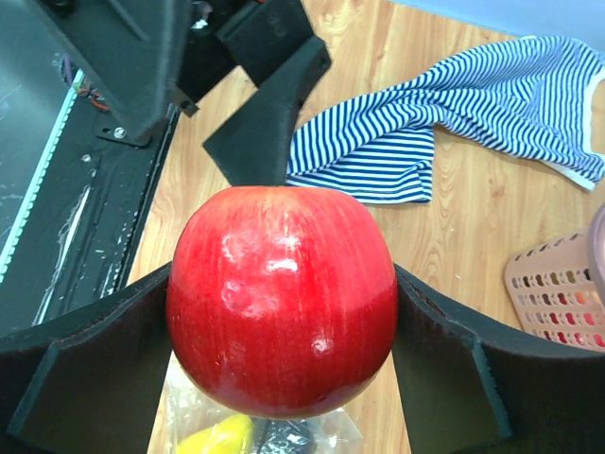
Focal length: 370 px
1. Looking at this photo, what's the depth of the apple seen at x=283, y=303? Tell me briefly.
Roughly 9.4 centimetres from the viewpoint.
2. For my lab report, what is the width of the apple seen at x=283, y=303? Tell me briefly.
roughly 7.0 centimetres
